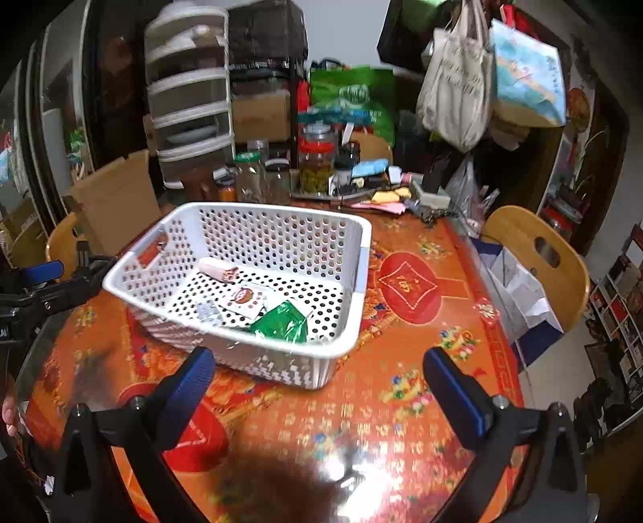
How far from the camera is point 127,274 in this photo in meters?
0.257

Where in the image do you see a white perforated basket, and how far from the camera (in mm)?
[364,248], 266 mm

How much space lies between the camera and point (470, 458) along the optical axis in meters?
0.191

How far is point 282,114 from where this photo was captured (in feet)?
2.737

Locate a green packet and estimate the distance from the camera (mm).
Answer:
(281, 321), 297 mm

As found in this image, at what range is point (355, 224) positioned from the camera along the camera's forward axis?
0.317 metres

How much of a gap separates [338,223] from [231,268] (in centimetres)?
18.3

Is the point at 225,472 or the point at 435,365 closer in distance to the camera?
the point at 435,365

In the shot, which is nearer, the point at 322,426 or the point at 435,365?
the point at 435,365

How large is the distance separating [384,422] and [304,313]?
17.9 centimetres

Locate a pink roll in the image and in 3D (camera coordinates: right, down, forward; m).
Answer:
[217,270], at (-0.163, -0.010, 0.377)

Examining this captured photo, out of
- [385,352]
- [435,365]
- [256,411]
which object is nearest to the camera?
[435,365]

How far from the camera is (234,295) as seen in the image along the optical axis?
0.360 meters

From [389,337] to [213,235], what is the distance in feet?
1.067

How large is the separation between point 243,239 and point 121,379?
300 millimetres

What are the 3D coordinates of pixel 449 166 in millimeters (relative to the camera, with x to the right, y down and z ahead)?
(488, -410, 764)

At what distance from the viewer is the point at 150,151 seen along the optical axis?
884 mm

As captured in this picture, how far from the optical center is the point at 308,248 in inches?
14.47

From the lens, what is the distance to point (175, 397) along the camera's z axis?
7.1 cm

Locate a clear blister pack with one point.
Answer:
(208, 311)

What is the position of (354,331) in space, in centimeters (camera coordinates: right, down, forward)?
(2.8, 4.3, 18.8)
